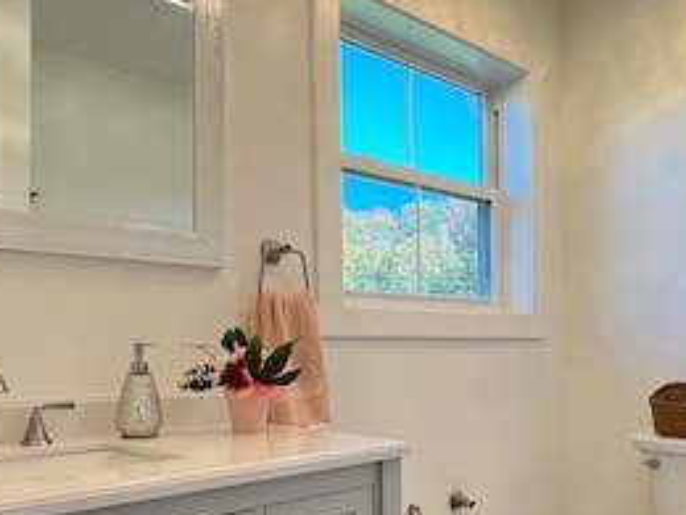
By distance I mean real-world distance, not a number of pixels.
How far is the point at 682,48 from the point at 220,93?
159cm

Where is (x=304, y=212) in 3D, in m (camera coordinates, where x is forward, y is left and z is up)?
(1.86, 0.08, 0.10)

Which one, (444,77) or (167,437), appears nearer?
(167,437)

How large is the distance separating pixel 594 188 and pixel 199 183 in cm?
153

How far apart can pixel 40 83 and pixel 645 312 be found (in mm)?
1915

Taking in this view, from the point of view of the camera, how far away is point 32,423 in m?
1.36

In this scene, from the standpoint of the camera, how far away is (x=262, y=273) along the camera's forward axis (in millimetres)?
1764

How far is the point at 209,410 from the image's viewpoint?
5.27ft

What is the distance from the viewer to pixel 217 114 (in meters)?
1.72

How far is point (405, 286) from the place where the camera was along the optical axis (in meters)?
2.24

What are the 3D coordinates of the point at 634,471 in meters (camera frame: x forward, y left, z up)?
(2.25, -1.04, -0.76)

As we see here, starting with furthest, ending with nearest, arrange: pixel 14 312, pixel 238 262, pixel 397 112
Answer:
pixel 397 112 > pixel 238 262 > pixel 14 312

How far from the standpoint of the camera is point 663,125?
2.34 metres

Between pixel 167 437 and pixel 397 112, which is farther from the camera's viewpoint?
pixel 397 112

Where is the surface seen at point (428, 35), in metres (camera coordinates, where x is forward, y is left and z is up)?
(2.30, -0.29, 0.68)

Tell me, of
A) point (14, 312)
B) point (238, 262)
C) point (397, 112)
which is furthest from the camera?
point (397, 112)

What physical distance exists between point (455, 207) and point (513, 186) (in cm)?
25

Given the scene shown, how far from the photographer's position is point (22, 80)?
1.53 meters

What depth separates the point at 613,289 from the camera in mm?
2407

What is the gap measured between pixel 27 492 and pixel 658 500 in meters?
1.84

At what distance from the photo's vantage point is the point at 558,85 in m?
2.66

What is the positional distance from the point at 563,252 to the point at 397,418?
40.6 inches

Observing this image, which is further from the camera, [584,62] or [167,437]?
[584,62]
